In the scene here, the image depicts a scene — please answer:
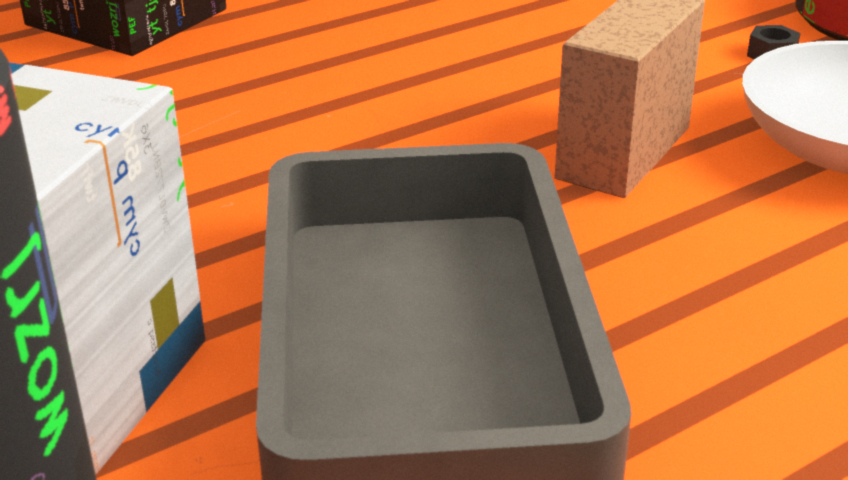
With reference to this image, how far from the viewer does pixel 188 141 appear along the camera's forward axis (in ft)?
1.51

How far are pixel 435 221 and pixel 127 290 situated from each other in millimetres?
128

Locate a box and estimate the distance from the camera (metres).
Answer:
[626, 92], 0.400 metres

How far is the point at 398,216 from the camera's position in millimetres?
403

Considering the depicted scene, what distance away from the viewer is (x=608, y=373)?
11.69 inches

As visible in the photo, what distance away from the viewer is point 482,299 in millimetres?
366

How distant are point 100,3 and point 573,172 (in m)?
0.23

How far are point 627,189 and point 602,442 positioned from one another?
15.9 centimetres

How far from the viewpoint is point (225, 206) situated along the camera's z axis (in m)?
0.42

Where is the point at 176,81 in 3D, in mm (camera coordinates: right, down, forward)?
(-104, -67, 505)

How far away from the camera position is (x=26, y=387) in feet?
0.69

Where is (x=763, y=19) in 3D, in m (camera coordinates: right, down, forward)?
(0.157, -0.102, 0.557)

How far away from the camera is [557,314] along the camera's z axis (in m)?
0.34

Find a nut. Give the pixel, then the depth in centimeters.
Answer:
(770, 39), 51.2 centimeters

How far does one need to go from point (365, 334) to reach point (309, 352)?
0.058ft

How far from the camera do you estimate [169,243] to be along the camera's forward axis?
322 millimetres

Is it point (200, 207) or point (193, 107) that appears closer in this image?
point (200, 207)

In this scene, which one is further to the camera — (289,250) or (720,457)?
(289,250)

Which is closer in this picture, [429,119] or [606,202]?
[606,202]
